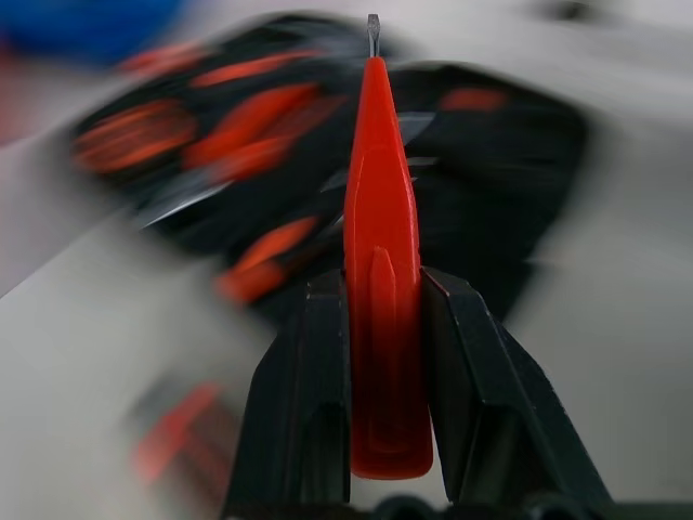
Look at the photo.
distance from the surface at (356,437) to the surface at (364,133) = 7 cm
depth of the surface at (356,437) = 8 cm
distance camera to the surface at (364,133) = 10 cm
the surface at (179,134) range from camera = 25 cm
the surface at (366,286) depth = 8 cm
